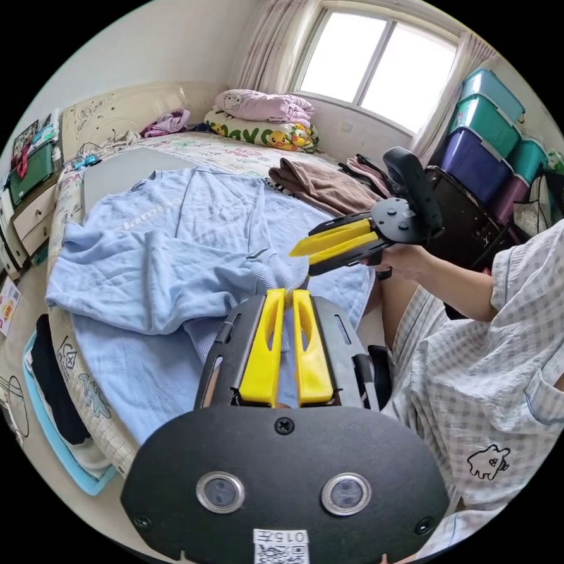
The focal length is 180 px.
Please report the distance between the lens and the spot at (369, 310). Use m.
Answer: 0.65 meters.
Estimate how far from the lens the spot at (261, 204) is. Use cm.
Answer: 44 centimeters.
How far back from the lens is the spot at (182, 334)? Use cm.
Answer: 21 centimeters.
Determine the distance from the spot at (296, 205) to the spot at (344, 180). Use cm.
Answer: 31 centimeters.
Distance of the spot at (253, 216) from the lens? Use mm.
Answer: 407 millimeters.
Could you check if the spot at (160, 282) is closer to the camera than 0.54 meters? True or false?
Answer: True.
